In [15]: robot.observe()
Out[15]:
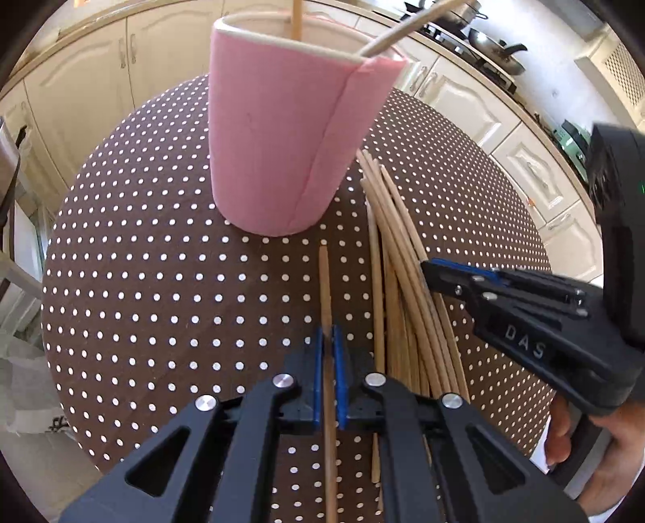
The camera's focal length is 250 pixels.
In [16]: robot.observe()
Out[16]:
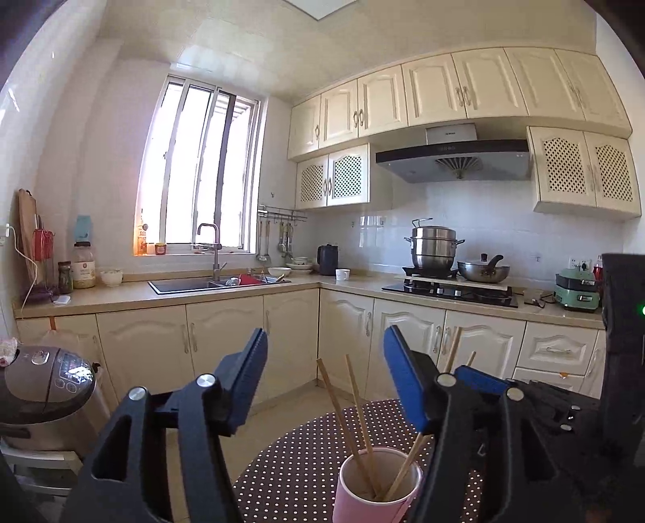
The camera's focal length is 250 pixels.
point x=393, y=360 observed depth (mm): 100
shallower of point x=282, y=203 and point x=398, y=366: point x=398, y=366
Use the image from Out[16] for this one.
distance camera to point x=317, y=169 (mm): 2011
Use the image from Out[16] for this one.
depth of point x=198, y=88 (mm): 1433
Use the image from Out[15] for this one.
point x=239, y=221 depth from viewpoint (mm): 133
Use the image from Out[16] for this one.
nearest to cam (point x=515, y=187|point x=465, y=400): point x=465, y=400
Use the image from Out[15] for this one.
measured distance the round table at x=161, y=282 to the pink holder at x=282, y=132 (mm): 98
